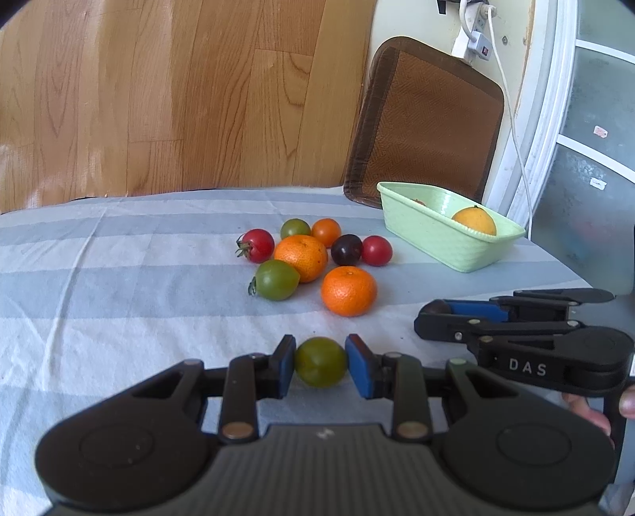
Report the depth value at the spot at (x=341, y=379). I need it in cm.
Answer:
Maybe 14.7 cm.
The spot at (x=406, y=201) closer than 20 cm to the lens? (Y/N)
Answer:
N.
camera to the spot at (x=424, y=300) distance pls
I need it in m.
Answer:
Maybe 0.244 m.
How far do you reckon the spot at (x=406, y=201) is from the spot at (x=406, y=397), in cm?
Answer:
Around 27.5 cm.
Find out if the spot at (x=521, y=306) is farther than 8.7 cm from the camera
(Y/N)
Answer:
Y.
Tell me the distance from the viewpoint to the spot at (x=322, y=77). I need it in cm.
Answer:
It's 38.6 cm away.
